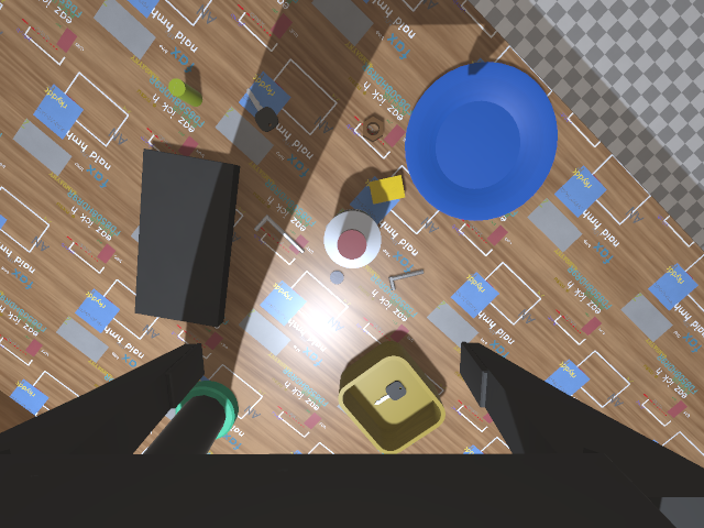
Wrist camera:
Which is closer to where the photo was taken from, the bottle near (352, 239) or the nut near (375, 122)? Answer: bottle
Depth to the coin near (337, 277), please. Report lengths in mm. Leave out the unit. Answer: 485
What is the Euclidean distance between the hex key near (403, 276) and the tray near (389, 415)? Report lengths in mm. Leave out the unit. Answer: 219
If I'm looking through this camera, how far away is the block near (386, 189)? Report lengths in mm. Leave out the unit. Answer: 444
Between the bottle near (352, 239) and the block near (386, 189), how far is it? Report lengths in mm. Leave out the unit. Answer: 131
